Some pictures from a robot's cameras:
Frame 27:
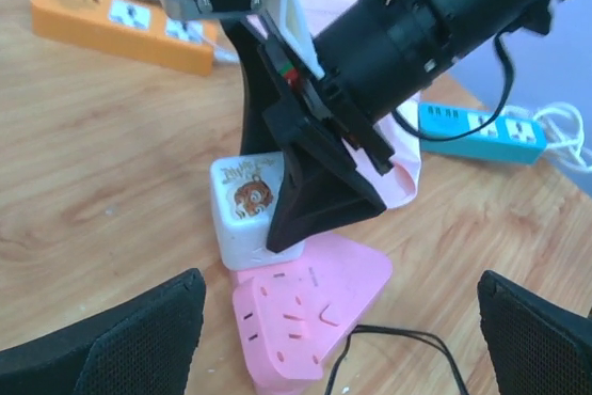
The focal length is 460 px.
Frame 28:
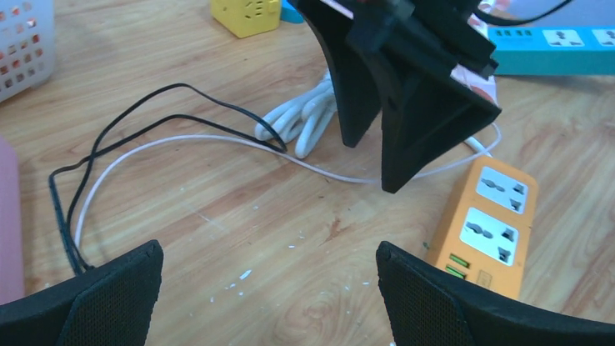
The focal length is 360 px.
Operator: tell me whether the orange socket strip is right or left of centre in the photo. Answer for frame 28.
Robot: right
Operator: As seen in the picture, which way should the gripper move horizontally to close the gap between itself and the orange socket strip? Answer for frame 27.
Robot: left
